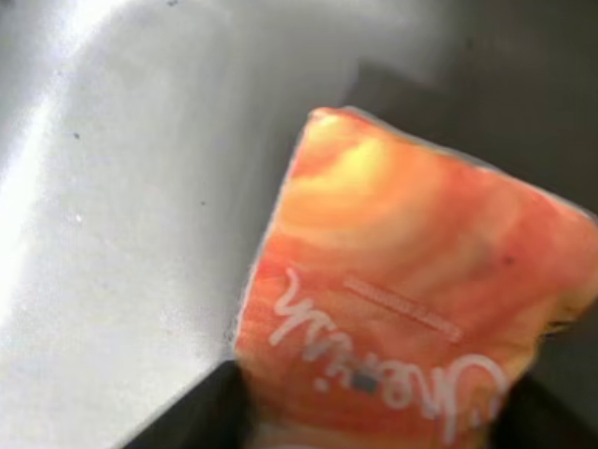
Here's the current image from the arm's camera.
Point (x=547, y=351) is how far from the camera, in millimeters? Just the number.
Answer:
95
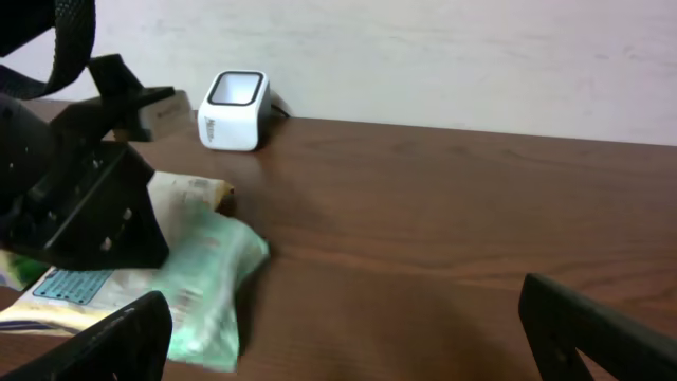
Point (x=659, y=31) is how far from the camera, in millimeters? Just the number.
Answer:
448
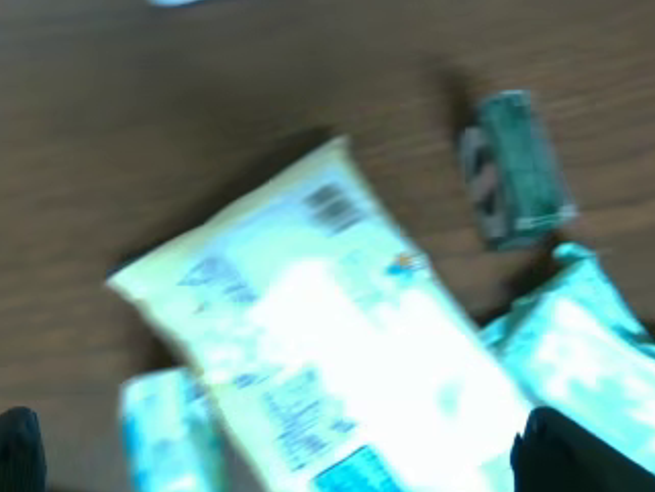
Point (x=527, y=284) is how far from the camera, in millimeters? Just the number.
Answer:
349
